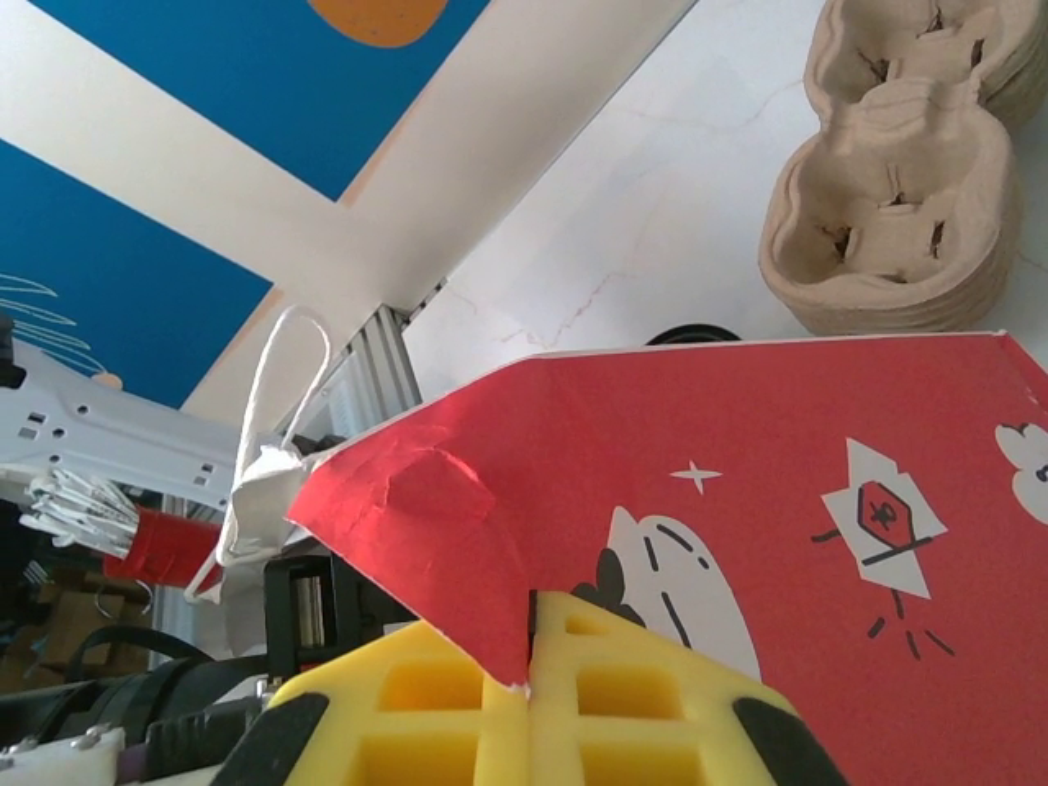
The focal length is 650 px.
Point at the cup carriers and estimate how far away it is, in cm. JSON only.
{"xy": [893, 213], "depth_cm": 34.0}
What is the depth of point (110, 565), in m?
0.782
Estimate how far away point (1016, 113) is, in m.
0.318
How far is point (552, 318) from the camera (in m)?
0.584
